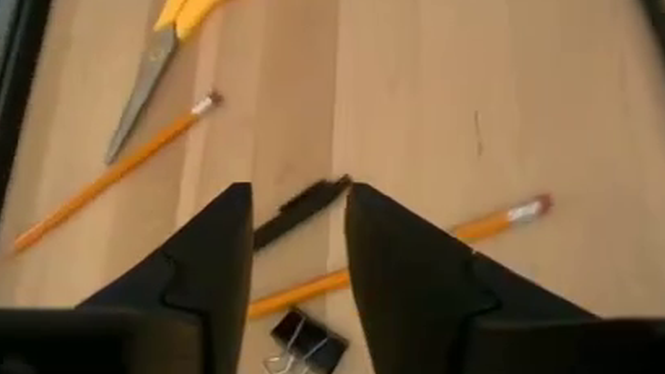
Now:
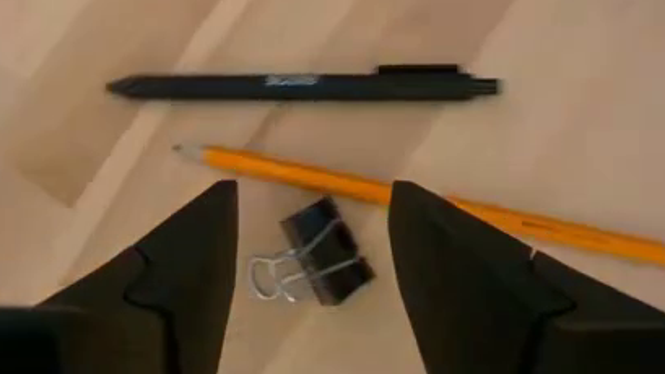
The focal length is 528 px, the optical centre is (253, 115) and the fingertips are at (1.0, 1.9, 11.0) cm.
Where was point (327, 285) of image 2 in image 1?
[314, 367]
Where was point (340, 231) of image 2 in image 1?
[309, 324]
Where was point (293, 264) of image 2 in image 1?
[286, 356]
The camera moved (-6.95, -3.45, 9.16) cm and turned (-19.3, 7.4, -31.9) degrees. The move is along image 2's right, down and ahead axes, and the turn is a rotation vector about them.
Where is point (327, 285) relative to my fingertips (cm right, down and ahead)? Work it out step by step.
Same point in image 1: (314, 367)
Lens distortion: small
Without the rotation = (314, 367) rotated by (19.3, -7.4, 31.9) degrees = (162, 158)
Parallax in x = 162 - 327 = -165 px
Pixels from centre = 162 - 253 = -91 px
Depth = (focal length · move right - pixels from centre · move ahead) / parallax = (528 · (-6.95) - (-91) · 9.16) / (-165) = (-3669.6 - (-833.56)) / (-165) = -2836.04 / (-165) = 17.2 cm
Right of the camera = (x - centre x) · depth / focal length = (327 - 253) · 17.2 / 528 = 2.4 cm
Down from the camera = (y - centre y) · depth / focal length = (285 - 115) · 17.2 / 528 = 5.5 cm
Offset = (right, down, depth) - fingertips = (2.4, 5.5, 17.2) - (1.0, 1.9, 11.0) = (1.4, 3.6, 6.2) cm
If I closed now, would that point be between the fingertips? no
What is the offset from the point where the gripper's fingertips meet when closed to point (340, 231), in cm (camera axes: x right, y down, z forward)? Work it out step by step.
Same point in image 1: (309, 324)
Lens distortion: small
Without the rotation = (309, 324) rotated by (19.3, -7.4, 31.9) degrees = (177, 125)
Parallax in x = 177 - 340 = -163 px
Pixels from centre = 177 - 253 = -76 px
Depth = (focal length · move right - pixels from centre · move ahead) / parallax = (528 · (-6.95) - (-76) · 9.16) / (-163) = (-3669.6 - (-696.16)) / (-163) = -2973.44 / (-163) = 18.2 cm
Right of the camera = (x - centre x) · depth / focal length = (340 - 253) · 18.2 / 528 = 3.0 cm
Down from the camera = (y - centre y) · depth / focal length = (231 - 115) · 18.2 / 528 = 4.0 cm
Offset = (right, down, depth) - fingertips = (3.0, 4.0, 18.2) - (1.0, 1.9, 11.0) = (2.0, 2.1, 7.2) cm
If I closed now, would that point be between the fingertips? no
